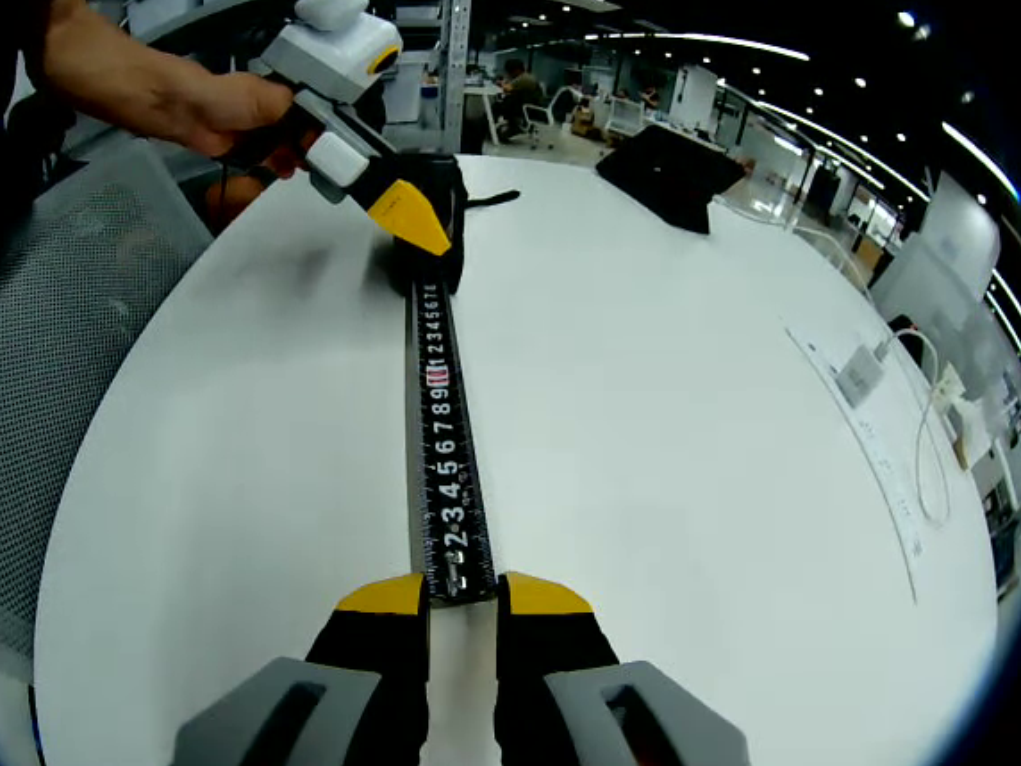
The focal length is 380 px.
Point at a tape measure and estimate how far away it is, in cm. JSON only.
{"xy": [454, 531], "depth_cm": 12.2}
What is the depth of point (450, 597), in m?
0.105
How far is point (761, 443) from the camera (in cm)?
18.2
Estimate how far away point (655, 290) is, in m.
0.285
